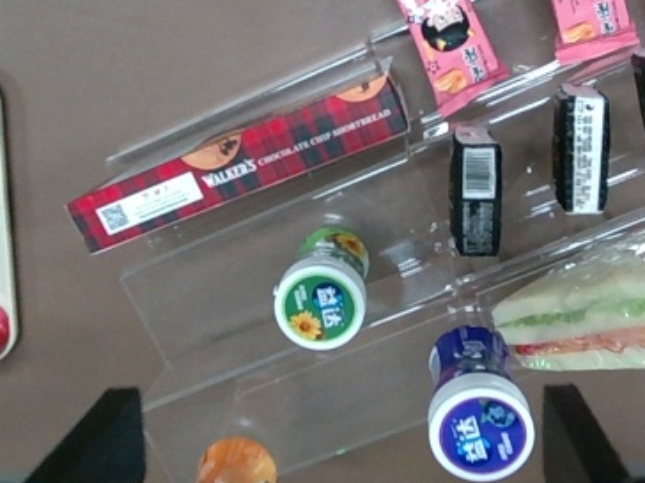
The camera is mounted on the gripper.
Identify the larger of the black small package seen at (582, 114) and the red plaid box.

red plaid box

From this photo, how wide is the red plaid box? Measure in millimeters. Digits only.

43

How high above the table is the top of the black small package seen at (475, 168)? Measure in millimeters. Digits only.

144

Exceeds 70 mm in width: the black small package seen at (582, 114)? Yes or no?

no

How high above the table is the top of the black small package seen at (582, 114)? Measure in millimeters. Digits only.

144

